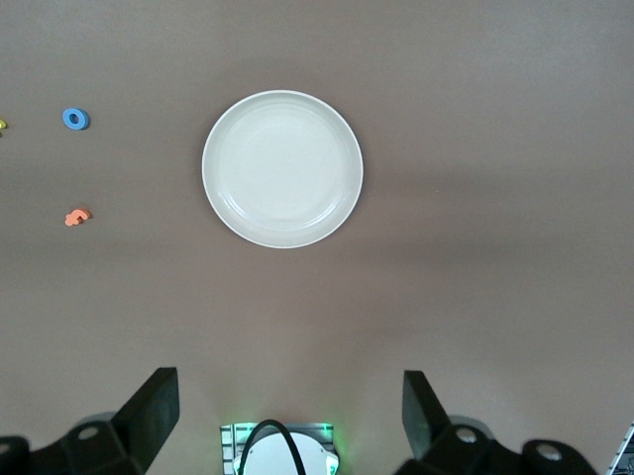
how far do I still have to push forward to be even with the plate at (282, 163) The plate at (282, 163) is 34.1 cm ahead.
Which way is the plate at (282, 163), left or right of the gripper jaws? Easy: left.
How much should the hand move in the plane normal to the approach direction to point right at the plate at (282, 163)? You'd move 3.3 cm to the left and 11.7 cm up.
